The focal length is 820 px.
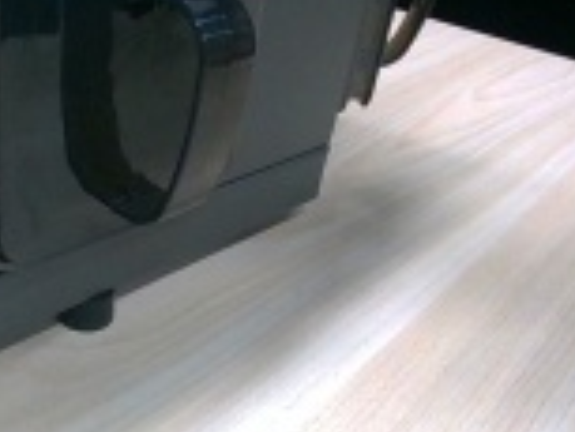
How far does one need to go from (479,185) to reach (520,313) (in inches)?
3.67

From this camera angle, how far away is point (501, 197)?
0.35 metres

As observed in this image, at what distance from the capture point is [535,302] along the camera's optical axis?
27.8cm

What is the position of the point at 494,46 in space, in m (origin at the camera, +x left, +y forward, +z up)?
(-0.131, 0.557, 0.110)

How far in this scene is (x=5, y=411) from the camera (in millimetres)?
185

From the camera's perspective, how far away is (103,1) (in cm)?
16.1

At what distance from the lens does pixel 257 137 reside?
246 mm

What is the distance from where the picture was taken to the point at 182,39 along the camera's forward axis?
17.4 cm

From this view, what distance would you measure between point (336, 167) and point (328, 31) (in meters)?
0.10

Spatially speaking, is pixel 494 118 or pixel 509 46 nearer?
pixel 494 118

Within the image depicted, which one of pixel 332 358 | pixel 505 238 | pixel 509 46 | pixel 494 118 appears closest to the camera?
pixel 332 358

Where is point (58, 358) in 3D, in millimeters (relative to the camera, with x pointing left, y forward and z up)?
(59, 205, -37)

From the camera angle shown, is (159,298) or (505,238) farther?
(505,238)

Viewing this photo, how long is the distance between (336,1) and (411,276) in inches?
3.66

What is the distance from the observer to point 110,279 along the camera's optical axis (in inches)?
8.79

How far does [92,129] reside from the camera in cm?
17.4

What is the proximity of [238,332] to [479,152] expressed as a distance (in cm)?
19.2

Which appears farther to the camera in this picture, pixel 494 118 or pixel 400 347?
pixel 494 118

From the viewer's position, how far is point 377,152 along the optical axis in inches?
14.37

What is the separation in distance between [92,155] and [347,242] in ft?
0.43

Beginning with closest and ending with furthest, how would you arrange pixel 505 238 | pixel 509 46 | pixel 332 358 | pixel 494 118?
pixel 332 358 → pixel 505 238 → pixel 494 118 → pixel 509 46

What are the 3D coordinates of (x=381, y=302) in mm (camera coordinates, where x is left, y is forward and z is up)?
(-28, 260, -27)

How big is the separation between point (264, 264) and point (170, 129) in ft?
0.31
